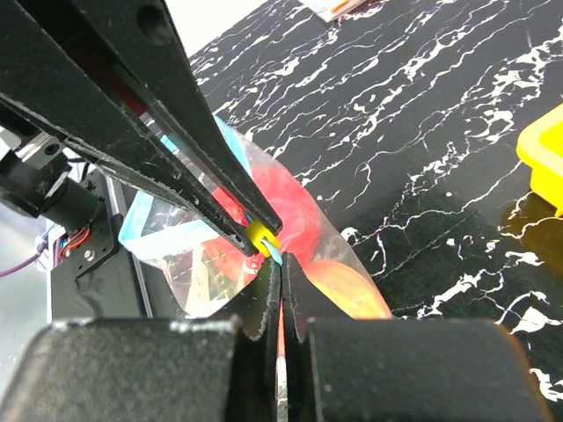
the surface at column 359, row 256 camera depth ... 32 cm.
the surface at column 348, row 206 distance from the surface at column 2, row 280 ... 54 cm.
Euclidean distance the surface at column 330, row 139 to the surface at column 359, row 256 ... 16 cm.
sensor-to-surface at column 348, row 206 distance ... 35 cm.
